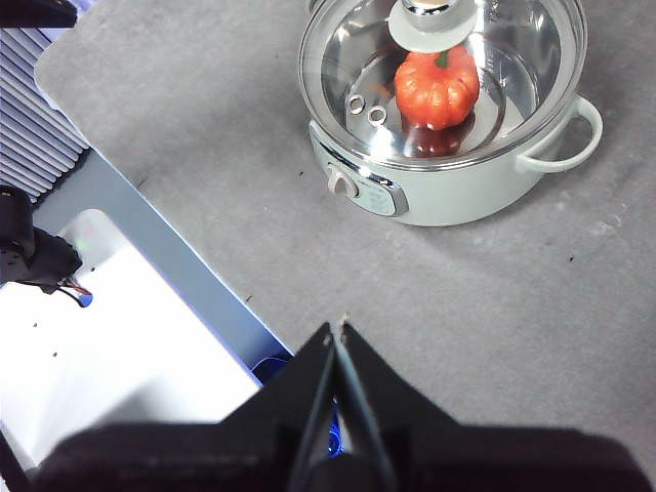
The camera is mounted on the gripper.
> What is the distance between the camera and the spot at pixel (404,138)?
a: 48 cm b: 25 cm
a
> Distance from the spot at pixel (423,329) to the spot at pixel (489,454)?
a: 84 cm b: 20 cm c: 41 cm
c
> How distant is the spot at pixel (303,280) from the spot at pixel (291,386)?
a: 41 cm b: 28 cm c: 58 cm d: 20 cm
a
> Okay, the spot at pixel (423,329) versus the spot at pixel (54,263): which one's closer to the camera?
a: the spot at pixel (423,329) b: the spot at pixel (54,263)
a
